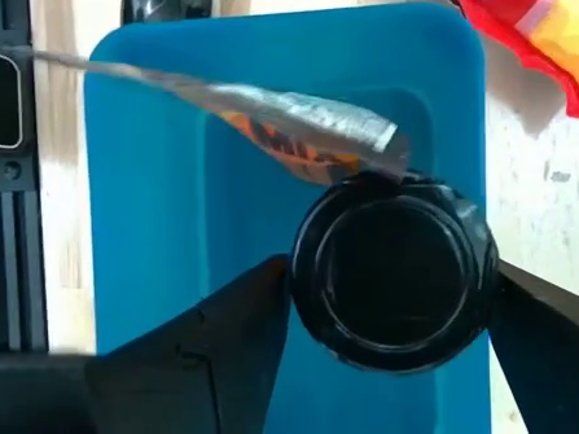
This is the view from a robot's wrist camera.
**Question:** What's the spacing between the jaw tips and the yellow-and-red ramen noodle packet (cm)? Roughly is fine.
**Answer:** 12 cm

